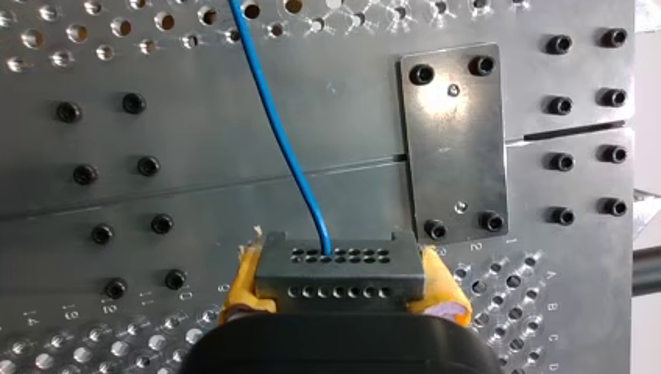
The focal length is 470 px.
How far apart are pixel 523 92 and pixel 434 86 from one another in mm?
49

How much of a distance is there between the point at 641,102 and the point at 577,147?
7.0cm

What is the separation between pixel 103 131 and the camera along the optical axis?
22.7cm

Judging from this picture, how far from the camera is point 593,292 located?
10.82 inches

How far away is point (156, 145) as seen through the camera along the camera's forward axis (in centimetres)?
23.1

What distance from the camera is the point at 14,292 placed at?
0.24m

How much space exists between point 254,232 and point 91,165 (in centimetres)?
8.6

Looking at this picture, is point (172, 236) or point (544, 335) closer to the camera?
point (172, 236)

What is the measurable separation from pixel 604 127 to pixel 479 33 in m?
0.09

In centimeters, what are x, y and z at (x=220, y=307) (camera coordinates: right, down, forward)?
(-6.1, 5.8, 25.4)

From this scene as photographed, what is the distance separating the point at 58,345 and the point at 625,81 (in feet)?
1.08

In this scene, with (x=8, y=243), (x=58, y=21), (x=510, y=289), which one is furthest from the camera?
(x=510, y=289)

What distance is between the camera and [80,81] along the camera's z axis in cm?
22.1

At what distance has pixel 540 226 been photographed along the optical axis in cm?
26.2

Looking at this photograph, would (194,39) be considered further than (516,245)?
No

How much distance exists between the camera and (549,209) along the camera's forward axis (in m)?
0.26

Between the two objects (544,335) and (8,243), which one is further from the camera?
(544,335)

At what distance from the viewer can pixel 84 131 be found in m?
0.23

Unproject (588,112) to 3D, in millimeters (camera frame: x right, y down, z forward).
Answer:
(135, -46, 249)

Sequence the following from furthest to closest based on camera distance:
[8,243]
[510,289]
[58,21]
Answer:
1. [510,289]
2. [8,243]
3. [58,21]

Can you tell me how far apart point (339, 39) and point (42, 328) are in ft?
0.70

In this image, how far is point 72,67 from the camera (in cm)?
21.9

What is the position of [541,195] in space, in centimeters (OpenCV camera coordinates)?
(11.4, -0.3, 25.8)
